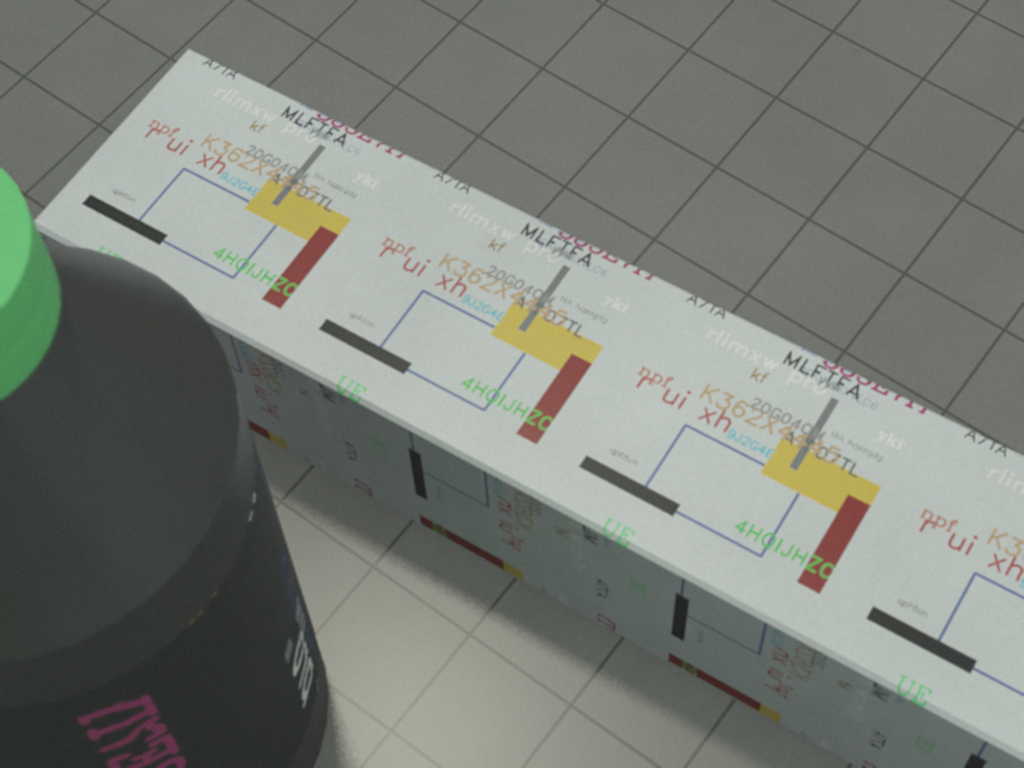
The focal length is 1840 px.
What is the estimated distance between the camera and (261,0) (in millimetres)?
403

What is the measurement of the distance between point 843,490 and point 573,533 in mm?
44

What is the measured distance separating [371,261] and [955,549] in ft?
0.36

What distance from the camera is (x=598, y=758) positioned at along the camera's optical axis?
0.32 m

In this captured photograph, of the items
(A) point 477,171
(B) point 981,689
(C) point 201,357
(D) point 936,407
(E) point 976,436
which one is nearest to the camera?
(C) point 201,357

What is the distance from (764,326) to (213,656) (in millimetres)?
148

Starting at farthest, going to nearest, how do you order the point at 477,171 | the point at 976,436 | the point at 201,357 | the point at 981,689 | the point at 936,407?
the point at 477,171
the point at 936,407
the point at 976,436
the point at 981,689
the point at 201,357

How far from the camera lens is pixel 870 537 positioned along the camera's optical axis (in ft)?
0.96

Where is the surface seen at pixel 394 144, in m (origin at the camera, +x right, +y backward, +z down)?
(-0.024, -0.382, -0.050)

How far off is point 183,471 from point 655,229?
164mm

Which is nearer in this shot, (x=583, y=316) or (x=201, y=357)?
(x=201, y=357)

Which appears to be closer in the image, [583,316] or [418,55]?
[583,316]

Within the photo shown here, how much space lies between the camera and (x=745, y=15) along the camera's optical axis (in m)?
0.40

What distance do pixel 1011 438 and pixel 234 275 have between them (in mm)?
146

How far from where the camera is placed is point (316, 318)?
31.6cm

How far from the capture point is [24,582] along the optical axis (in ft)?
0.71

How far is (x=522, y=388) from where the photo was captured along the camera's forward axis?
30.8 centimetres

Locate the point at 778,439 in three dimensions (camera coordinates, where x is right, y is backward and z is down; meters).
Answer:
(0.044, -0.301, 0.009)

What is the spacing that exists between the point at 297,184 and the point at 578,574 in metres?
0.09

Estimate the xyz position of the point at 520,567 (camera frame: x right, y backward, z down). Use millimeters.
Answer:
(2, -326, 32)

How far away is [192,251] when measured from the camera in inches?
12.74

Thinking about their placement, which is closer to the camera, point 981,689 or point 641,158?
point 981,689

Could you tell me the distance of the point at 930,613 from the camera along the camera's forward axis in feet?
0.94
